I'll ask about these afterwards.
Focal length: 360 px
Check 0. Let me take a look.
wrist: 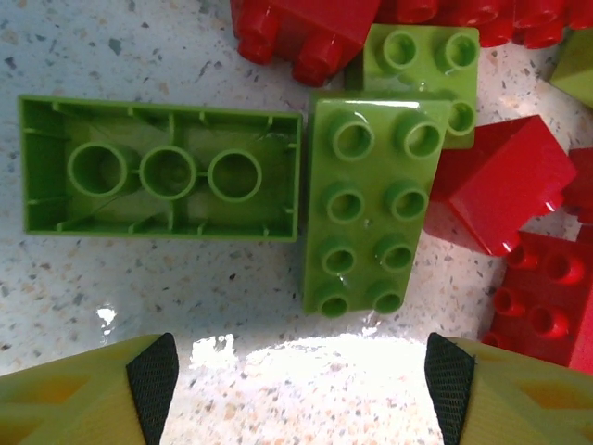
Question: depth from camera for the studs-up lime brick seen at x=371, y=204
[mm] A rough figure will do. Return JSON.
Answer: {"result_mm": 90}

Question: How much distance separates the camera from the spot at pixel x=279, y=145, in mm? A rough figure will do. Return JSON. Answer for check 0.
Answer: {"result_mm": 103}

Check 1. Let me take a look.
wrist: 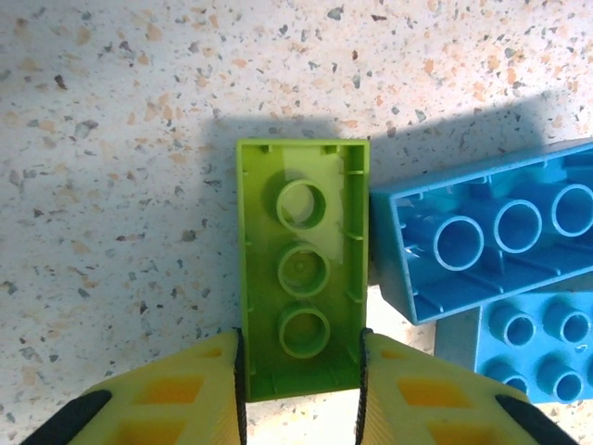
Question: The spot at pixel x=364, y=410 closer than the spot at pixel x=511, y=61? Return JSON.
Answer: {"result": true}

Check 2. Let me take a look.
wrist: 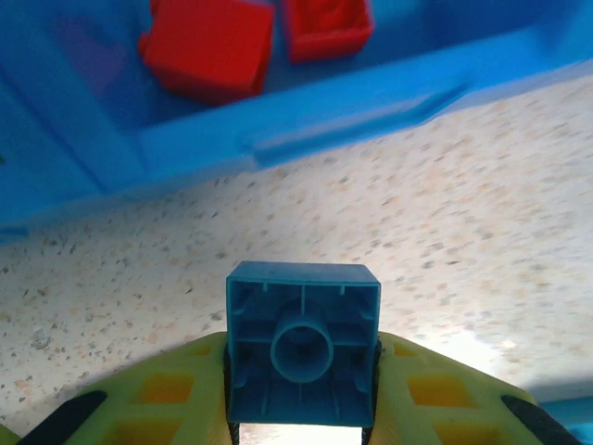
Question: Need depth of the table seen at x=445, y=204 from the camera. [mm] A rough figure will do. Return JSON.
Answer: {"result_mm": 166}

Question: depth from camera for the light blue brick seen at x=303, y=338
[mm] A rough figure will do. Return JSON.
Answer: {"result_mm": 83}

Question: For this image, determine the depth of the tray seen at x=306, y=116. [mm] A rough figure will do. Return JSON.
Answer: {"result_mm": 107}

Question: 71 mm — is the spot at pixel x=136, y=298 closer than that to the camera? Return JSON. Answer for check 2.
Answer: {"result": false}

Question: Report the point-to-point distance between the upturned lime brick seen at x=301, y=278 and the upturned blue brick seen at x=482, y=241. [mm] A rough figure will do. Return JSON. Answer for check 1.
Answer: {"result_mm": 44}

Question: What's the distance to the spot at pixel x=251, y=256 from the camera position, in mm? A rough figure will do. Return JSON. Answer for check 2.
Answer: {"result_mm": 157}

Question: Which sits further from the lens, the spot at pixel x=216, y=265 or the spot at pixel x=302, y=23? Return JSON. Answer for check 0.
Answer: {"result": "spot at pixel x=216, y=265"}

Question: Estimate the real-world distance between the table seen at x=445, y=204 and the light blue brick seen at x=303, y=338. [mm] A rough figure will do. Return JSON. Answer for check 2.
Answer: {"result_mm": 113}

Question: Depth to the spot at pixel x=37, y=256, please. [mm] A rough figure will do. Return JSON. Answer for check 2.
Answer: {"result_mm": 149}

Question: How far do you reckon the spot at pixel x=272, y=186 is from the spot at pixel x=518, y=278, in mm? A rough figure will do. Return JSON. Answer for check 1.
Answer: {"result_mm": 65}

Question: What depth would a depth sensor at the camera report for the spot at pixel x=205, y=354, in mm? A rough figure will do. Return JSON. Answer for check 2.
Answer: {"result_mm": 77}

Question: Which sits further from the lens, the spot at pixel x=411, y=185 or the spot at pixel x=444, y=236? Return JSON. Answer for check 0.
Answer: {"result": "spot at pixel x=444, y=236"}

